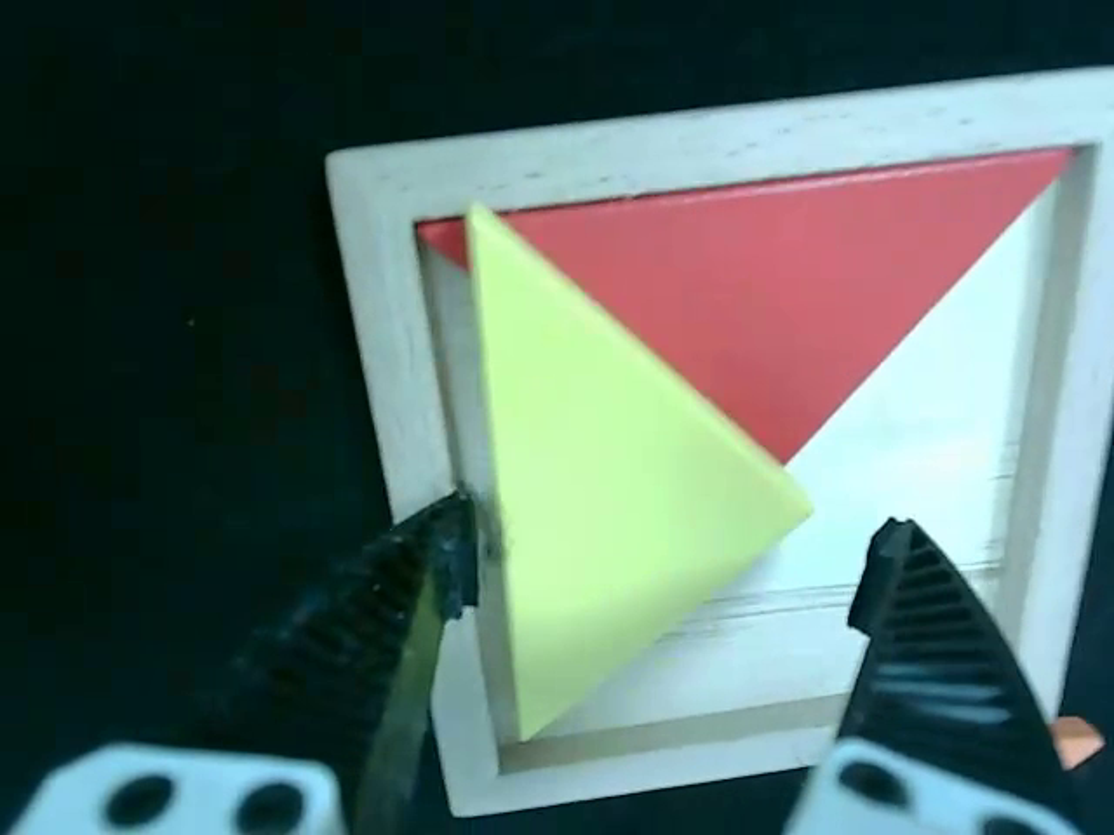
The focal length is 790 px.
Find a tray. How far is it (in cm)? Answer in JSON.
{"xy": [375, 348], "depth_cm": 12.6}
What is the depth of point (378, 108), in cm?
11.6
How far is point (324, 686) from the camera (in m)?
0.088
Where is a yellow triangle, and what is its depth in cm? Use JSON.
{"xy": [610, 507], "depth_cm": 13.1}
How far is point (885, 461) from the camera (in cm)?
14.7
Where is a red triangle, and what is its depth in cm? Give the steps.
Location: (785, 261)
Edges: (786, 180), (816, 433)
Span in pixels = √((816 − 786)² + (433 − 180)²) = 255 px
True span ≈ 4.5 cm
Distance from the camera = focal length × true span / span in pixels = 790 × 4.5 / 255 = 13.9 cm
